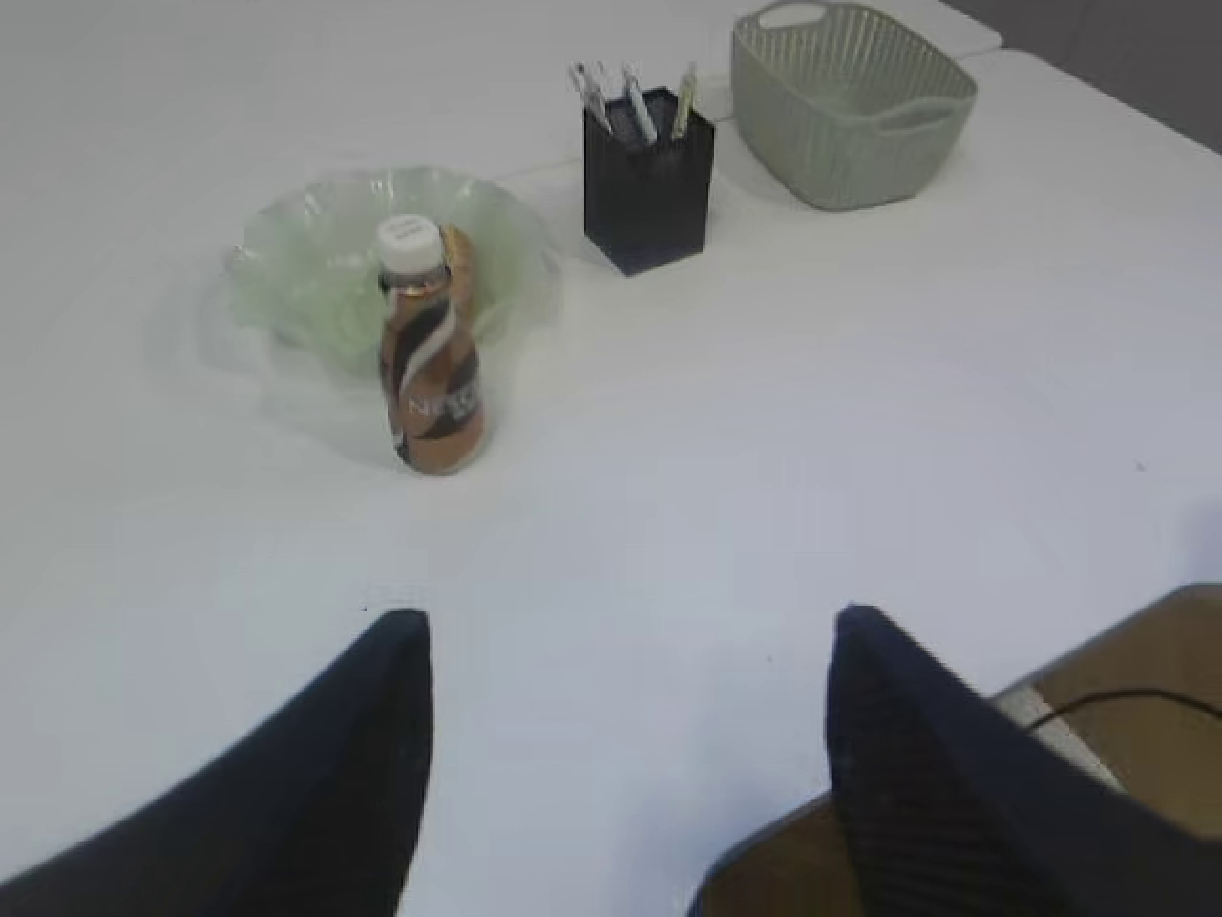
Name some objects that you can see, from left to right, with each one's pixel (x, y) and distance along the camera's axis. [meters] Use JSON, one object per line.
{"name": "green glass bowl", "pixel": [304, 270], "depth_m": 0.690}
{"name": "brown plastic bottle", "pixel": [428, 356], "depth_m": 0.514}
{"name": "pen", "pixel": [592, 98], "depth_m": 0.691}
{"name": "black pen holder", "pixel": [646, 207], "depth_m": 0.689}
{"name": "pen", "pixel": [646, 127], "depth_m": 0.706}
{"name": "pen", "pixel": [688, 85], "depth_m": 0.685}
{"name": "gray plastic basket", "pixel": [852, 107], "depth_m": 0.907}

